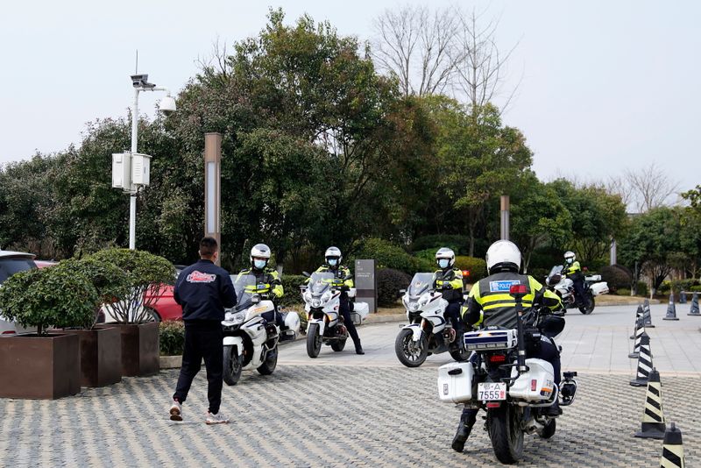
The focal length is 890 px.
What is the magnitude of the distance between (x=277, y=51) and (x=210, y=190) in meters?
16.5

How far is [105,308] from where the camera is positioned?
44.2ft

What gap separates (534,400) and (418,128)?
2767 centimetres

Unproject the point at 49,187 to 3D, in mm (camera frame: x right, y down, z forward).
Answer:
(-12234, -1905, 36000)

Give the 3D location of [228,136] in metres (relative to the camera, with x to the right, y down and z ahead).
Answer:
(-3.66, -2.93, 26.55)

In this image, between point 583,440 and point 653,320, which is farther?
point 653,320

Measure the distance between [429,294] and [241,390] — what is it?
143 inches

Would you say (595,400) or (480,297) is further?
(595,400)

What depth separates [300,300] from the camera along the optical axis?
969 inches

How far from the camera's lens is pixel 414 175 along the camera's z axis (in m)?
34.5

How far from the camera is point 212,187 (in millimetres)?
14688

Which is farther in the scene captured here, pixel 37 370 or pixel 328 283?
pixel 328 283

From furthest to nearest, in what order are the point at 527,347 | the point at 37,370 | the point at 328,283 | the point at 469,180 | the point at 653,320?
the point at 469,180 > the point at 653,320 > the point at 328,283 > the point at 37,370 > the point at 527,347

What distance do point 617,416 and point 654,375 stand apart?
191cm

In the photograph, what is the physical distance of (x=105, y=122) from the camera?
1027 inches

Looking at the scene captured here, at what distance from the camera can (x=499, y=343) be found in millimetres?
6730

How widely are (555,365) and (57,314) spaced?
5.93m

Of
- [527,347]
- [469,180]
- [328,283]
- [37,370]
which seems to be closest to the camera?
[527,347]

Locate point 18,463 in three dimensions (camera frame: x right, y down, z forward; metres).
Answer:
(-2.60, 1.80, 6.94)

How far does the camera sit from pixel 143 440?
26.0 feet

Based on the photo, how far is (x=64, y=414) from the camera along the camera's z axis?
364 inches

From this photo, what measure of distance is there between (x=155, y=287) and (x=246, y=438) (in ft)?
17.3

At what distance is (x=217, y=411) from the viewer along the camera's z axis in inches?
347
